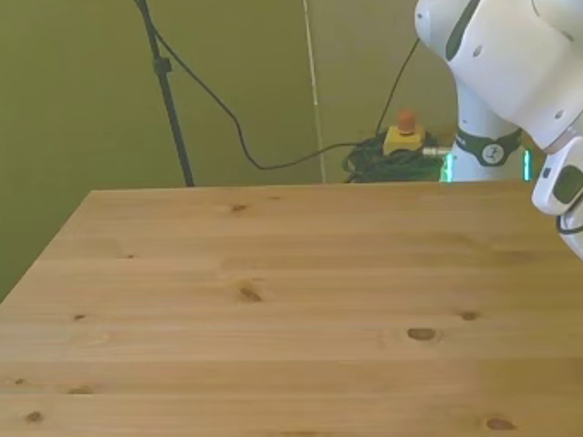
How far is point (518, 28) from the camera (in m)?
0.561
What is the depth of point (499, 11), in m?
0.564
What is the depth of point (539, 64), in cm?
55.8
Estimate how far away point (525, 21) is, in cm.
56.6
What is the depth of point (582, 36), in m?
0.589
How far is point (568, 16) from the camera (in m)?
0.578
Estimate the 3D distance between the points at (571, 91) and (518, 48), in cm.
5.7
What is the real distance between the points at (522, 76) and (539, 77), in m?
0.014
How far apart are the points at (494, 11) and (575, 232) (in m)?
0.199
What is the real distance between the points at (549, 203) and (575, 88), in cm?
9.7
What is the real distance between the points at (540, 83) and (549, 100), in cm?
1.6
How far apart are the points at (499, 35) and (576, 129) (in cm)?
10.1
